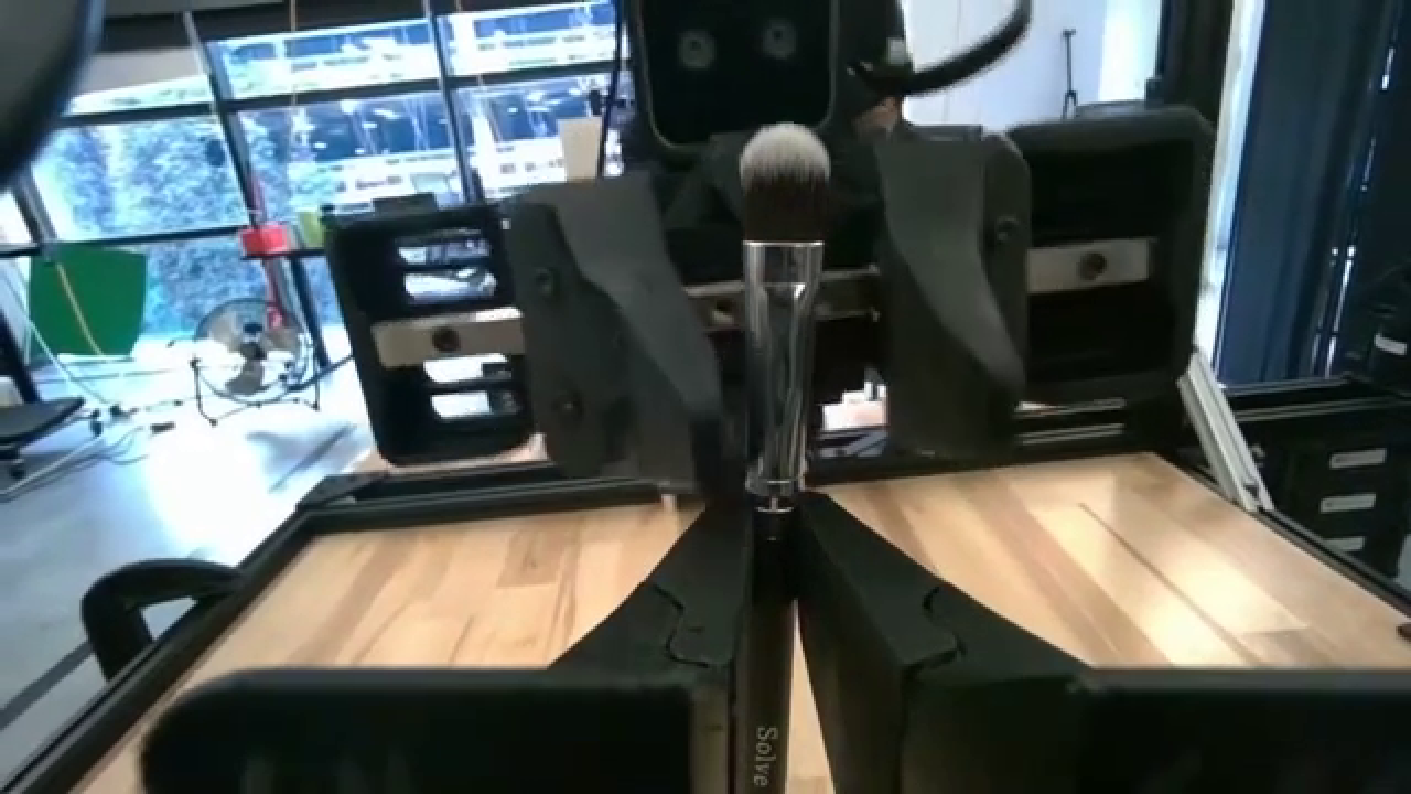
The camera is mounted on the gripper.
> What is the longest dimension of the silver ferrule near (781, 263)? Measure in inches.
1.4 in
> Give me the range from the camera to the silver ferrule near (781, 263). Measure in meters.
0.093 m
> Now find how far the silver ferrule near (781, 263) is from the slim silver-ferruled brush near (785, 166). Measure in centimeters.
1.2 cm
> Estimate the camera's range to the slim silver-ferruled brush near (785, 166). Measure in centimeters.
8.9 cm
